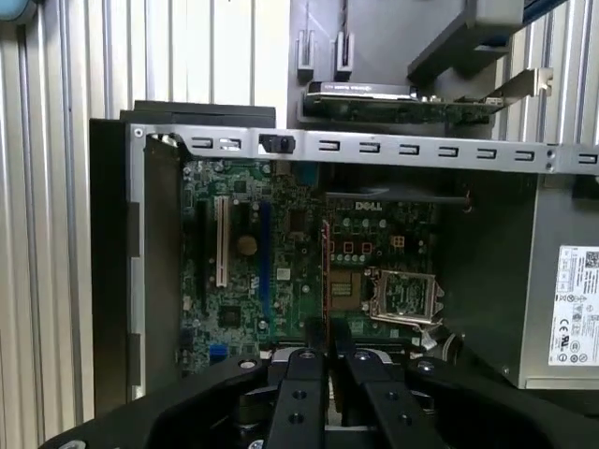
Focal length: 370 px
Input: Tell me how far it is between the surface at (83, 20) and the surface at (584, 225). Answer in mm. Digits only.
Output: 447
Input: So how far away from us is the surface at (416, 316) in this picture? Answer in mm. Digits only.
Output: 356
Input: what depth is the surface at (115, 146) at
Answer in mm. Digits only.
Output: 199
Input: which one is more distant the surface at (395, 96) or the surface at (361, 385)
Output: surface at (395, 96)
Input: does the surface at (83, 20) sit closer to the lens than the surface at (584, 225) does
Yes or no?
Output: no
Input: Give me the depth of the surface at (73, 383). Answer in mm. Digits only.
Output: 383
